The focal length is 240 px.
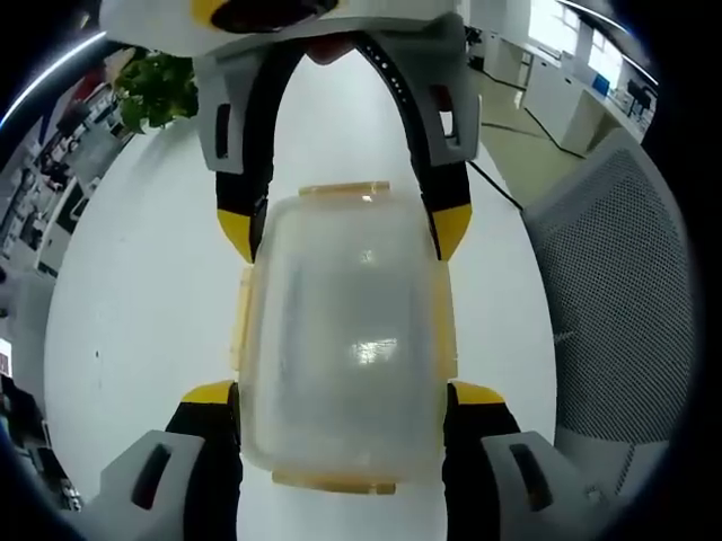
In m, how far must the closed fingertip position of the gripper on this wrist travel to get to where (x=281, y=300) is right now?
0.072

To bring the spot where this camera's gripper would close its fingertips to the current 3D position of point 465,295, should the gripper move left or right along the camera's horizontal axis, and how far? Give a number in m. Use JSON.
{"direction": "right", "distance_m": 0.098}

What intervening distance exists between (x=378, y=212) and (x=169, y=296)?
0.252 meters

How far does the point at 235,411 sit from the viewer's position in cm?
7.7

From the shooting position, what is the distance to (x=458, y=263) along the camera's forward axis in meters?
0.202

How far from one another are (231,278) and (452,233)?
8.06 inches

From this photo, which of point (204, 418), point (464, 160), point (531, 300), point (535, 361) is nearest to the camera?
point (204, 418)

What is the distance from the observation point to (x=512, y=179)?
128.5 cm

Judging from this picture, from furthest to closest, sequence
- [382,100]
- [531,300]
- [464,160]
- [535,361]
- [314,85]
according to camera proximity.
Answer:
1. [314,85]
2. [382,100]
3. [531,300]
4. [535,361]
5. [464,160]

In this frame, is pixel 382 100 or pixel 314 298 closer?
pixel 314 298

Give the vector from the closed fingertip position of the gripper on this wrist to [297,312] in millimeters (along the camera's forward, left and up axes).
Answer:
(38, 37, 22)

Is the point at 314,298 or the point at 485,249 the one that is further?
the point at 485,249

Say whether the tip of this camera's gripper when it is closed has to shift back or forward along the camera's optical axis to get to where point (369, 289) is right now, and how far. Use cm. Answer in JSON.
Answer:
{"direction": "forward", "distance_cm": 3.9}

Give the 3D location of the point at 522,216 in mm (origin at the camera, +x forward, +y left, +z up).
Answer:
(217, -192, 63)

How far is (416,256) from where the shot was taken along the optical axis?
0.554ft

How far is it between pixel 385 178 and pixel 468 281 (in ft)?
0.467

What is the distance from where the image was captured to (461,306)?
186mm

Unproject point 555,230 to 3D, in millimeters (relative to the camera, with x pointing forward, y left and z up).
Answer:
(182, -213, 44)

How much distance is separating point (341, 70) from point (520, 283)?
598 mm

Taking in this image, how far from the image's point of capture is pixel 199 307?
0.693ft

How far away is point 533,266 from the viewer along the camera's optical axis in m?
0.191

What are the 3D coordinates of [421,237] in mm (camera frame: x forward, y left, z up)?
(175, -51, 27)

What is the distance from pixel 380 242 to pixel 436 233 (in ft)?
0.197

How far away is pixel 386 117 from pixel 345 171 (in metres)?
0.140

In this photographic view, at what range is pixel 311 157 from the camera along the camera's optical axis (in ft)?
0.925

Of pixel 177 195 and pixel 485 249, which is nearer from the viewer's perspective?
pixel 485 249

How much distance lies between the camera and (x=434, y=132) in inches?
3.13
